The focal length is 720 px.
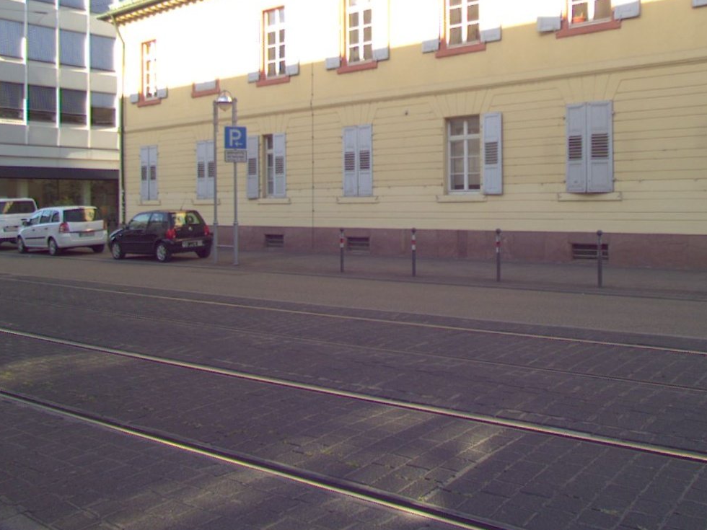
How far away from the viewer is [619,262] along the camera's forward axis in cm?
1604

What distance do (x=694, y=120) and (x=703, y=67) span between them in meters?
1.07

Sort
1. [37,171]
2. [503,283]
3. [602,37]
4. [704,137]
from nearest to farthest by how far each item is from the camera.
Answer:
1. [503,283]
2. [704,137]
3. [602,37]
4. [37,171]

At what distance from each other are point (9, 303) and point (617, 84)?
12898 millimetres

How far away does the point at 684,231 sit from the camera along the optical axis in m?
15.1

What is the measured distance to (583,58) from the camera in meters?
16.2

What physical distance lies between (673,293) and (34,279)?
1281 cm

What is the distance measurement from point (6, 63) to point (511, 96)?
30.5 metres

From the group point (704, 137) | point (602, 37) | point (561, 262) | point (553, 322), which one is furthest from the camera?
point (561, 262)

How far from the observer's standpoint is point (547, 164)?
17.0 metres

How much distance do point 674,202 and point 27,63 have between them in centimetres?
3491

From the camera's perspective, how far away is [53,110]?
1556 inches

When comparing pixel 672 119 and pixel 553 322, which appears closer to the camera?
pixel 553 322

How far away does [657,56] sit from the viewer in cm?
1505

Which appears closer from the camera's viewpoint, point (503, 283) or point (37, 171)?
point (503, 283)

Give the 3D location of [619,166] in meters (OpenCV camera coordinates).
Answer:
(5.97, -2.14, 15.88)

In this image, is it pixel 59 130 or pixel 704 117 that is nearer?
pixel 704 117

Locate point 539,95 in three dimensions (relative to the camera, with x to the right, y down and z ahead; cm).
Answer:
(448, -397, 1696)

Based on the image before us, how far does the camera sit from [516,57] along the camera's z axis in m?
17.2

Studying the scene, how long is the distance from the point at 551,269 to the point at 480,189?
5.19 m

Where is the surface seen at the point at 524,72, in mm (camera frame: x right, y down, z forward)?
(4193, -4557, 17134)

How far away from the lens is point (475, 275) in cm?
1533

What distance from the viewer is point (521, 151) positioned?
1740 cm
